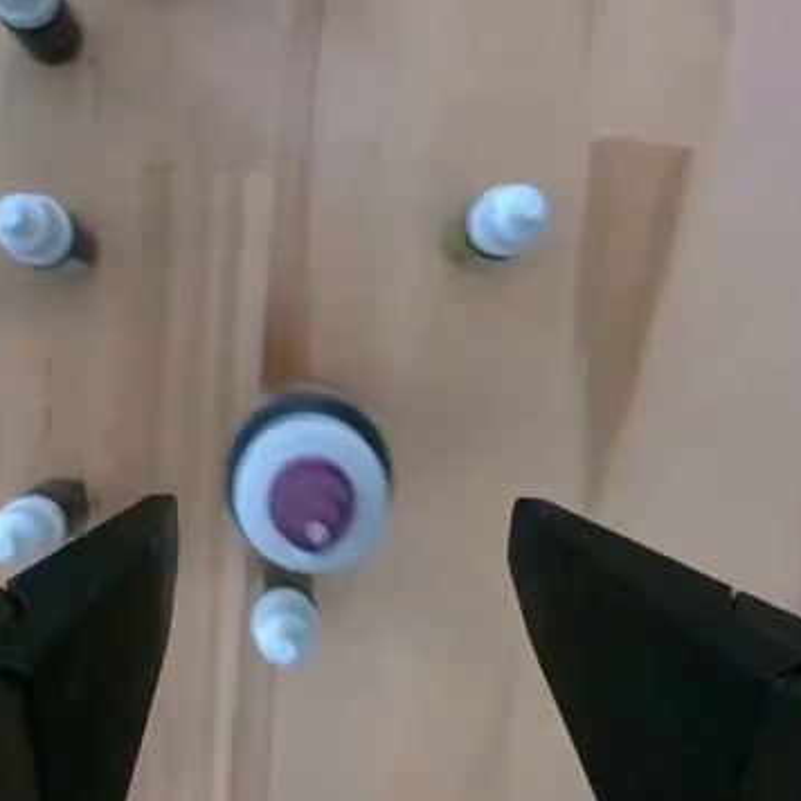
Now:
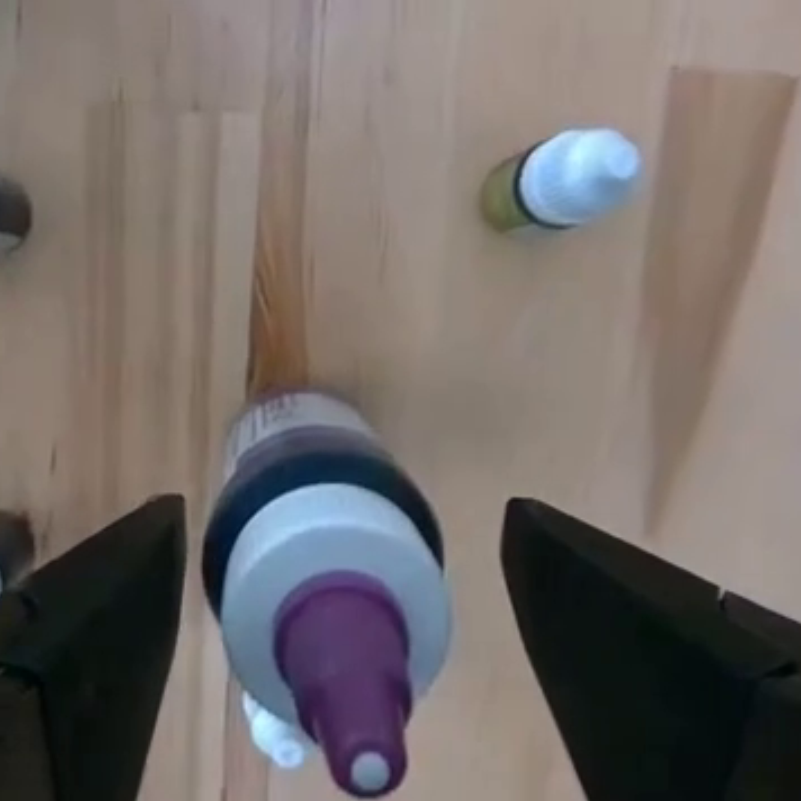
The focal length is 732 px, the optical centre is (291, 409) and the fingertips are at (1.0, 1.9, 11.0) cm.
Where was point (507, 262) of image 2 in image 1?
[465, 286]
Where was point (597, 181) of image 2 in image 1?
[517, 221]
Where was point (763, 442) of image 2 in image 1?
[680, 436]
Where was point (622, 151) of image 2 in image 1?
[532, 199]
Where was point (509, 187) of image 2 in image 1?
[460, 228]
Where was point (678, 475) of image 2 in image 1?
[610, 460]
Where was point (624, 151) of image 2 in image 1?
[533, 199]
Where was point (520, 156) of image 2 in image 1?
[466, 204]
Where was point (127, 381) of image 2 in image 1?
[166, 377]
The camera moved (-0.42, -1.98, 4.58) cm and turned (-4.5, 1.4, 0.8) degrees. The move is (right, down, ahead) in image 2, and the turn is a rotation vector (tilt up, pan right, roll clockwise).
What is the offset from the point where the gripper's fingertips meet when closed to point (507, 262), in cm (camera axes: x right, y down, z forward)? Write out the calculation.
In image 1: (465, 286)
Lens distortion: small
Corrected for the turn = (465, 286) rotated by (4.5, -1.4, -0.8) degrees = (447, 224)
Disparity in x = 447 - 507 = -60 px
Pixels from centre = 447 - 291 = 156 px
Depth = (focal length · move right - pixels from centre · move ahead) / disparity = (732 · (-0.42) - 156 · 4.58) / (-60) = (-307.44 - 714.48) / (-60) = -1021.92 / (-60) = 17.0 cm
Right of the camera = (x - centre x) · depth / focal length = (507 - 291) · 17.0 / 732 = 5.0 cm
Down from the camera = (y - centre y) · depth / focal length = (262 - 409) · 17.0 / 732 = -3.4 cm
Offset = (right, down, depth) - fingertips = (5.0, -3.4, 17.0) - (1.0, 1.9, 11.0) = (4.0, -5.3, 6.0) cm
Between the fingers? no
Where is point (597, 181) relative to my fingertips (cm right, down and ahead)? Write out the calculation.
In image 1: (517, 221)
Lens distortion: small
Corrected for the turn = (517, 221) rotated by (4.5, -1.4, -0.8) degrees = (500, 157)
Disparity in x = 500 - 597 = -97 px
Pixels from centre = 500 - 291 = 209 px
Depth = (focal length · move right - pixels from centre · move ahead) / disparity = (732 · (-0.42) - 209 · 4.58) / (-97) = (-307.44 - 957.22) / (-97) = -1264.66 / (-97) = 13.0 cm
Right of the camera = (x - centre x) · depth / focal length = (597 - 291) · 13.0 / 732 = 5.4 cm
Down from the camera = (y - centre y) · depth / focal length = (181 - 409) · 13.0 / 732 = -4.0 cm
Offset = (right, down, depth) - fingertips = (5.4, -4.0, 13.0) - (1.0, 1.9, 11.0) = (4.4, -5.9, 2.0) cm
Between the fingers? no
